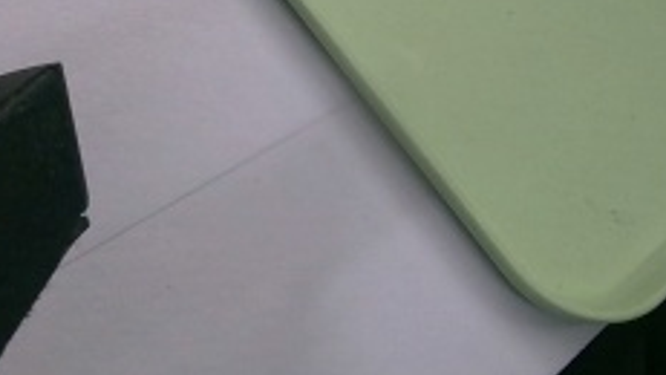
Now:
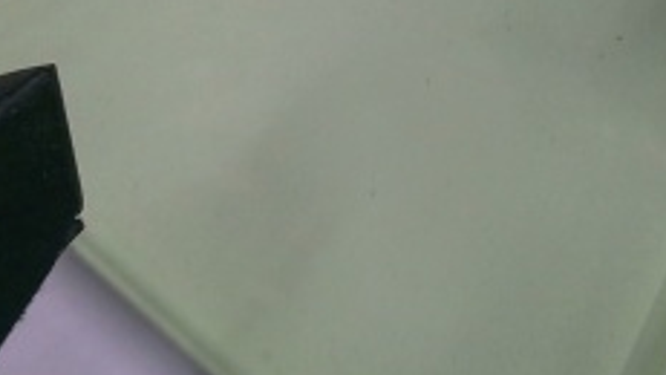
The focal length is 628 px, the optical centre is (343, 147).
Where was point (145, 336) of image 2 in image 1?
[308, 56]
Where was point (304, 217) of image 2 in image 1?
[449, 13]
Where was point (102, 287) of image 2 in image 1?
[282, 14]
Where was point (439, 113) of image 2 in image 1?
out of view
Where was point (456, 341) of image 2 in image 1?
[558, 137]
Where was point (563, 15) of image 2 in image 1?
out of view
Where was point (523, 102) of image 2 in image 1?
out of view
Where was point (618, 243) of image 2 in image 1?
out of view
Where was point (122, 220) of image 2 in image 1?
out of view
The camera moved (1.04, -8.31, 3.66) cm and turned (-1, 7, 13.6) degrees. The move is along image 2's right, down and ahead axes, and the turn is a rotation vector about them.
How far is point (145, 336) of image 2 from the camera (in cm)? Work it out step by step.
In image 1: (308, 56)
Lens distortion: small
Corrected for the turn = (308, 56) rotated by (1, -7, -13.6) degrees = (208, 63)
Shift in y = 63 − 336 = -273 px
Pixels from centre = 63 − 147 = -84 px
Depth = (focal length × move down − pixels from centre × move ahead) ÷ shift = (628 × (-8.31) − (-84) × 3.66) ÷ (-273) = (-5218.68 − (-307.44)) ÷ (-273) = -4911.24 ÷ (-273) = 18.0 cm
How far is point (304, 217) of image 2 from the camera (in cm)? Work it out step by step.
In image 1: (449, 13)
Lens distortion: small
Corrected for the turn = (449, 13) rotated by (1, -7, -13.6) degrees = (337, -9)
Shift in y = -9 − 217 = -226 px
Pixels from centre = -9 − 147 = -156 px
Depth = (focal length × move down − pixels from centre × move ahead) ÷ shift = (628 × (-8.31) − (-156) × 3.66) ÷ (-226) = (-5218.68 − (-570.96)) ÷ (-226) = -4647.72 ÷ (-226) = 20.6 cm
